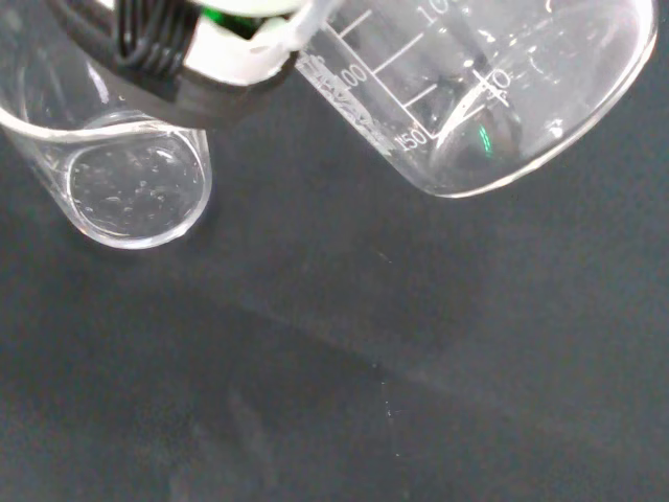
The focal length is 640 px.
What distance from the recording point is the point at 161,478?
0.810 ft

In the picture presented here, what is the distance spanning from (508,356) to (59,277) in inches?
7.63

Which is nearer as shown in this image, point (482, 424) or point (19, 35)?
point (482, 424)

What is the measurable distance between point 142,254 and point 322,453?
0.368 feet

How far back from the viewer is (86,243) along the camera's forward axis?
0.896ft

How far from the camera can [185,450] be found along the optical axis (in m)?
0.251

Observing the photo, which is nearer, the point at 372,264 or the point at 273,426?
the point at 273,426

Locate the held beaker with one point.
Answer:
(491,94)

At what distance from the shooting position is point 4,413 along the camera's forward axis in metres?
0.248

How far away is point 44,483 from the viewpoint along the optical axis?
0.241 meters

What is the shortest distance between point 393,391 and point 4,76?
0.222 meters

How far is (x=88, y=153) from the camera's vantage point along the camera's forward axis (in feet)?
0.925

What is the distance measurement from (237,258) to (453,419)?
11.5 cm

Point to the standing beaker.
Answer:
(125,183)

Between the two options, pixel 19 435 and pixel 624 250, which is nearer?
pixel 19 435

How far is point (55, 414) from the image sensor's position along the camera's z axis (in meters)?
0.250

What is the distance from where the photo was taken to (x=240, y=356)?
266 mm

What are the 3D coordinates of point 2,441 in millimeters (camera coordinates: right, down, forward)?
(-127, 72, 244)

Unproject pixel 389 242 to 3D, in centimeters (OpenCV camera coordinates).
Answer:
(2.4, -0.5, 29.1)
